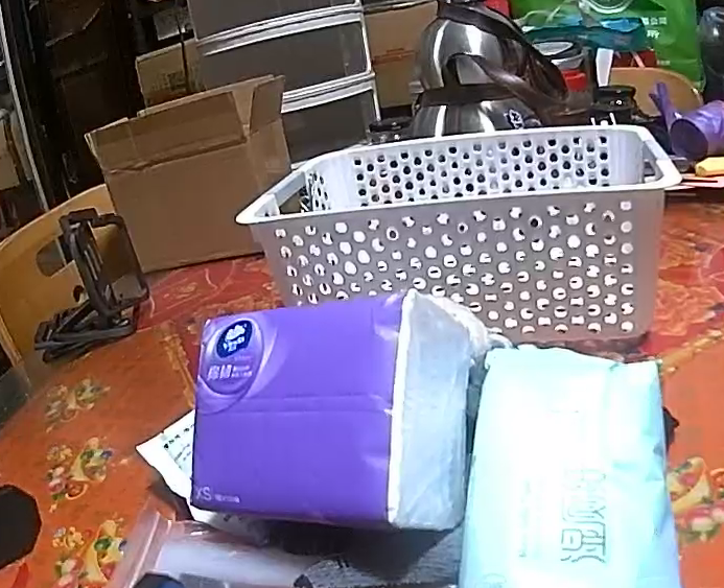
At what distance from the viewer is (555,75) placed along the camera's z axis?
23.89 inches

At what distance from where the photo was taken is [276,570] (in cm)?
27.8

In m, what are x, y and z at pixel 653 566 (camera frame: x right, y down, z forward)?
(0.110, 0.103, 0.211)

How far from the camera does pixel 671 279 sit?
0.509 meters

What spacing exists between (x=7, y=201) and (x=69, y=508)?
1.590 m

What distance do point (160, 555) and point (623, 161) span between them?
0.477m

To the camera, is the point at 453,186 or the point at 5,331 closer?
the point at 453,186

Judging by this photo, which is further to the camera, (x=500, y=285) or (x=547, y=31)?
(x=547, y=31)

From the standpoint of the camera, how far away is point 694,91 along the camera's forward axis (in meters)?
1.041

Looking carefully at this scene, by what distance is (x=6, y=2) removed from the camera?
974 millimetres

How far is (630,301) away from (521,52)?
1.142 ft

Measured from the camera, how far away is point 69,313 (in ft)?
2.160

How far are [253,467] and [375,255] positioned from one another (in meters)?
0.193

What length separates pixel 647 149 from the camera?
460 mm

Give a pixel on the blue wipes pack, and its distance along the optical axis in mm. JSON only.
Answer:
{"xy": [564, 521], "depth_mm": 229}

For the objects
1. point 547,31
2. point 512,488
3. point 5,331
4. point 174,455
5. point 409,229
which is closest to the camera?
point 512,488

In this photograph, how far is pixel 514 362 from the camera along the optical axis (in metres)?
0.288

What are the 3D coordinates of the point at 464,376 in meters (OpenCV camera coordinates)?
(0.046, 0.037, 0.285)
